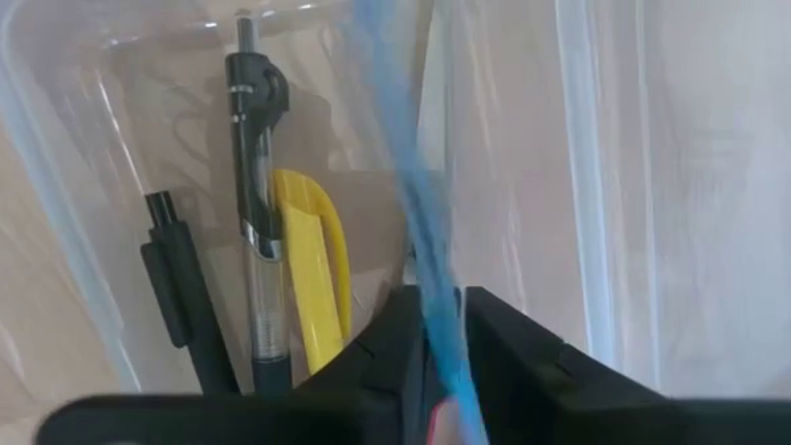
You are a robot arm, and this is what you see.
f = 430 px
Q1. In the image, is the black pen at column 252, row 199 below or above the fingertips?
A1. The black pen at column 252, row 199 appears above the fingertips in the image.

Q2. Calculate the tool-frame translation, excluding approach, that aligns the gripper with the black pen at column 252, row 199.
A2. Move the gripper 4.9 centimeters to the left and 2.4 centimeters up.

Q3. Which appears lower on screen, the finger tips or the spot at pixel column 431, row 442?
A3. The spot at pixel column 431, row 442 is lower in the camera image.

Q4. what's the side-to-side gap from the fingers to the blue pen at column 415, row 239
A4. Best guess: 0.3 centimeters to the left.

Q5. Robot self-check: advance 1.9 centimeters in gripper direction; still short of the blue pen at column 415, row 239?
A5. Yes.

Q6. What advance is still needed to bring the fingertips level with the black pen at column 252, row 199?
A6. Still 1.9 centimeters.

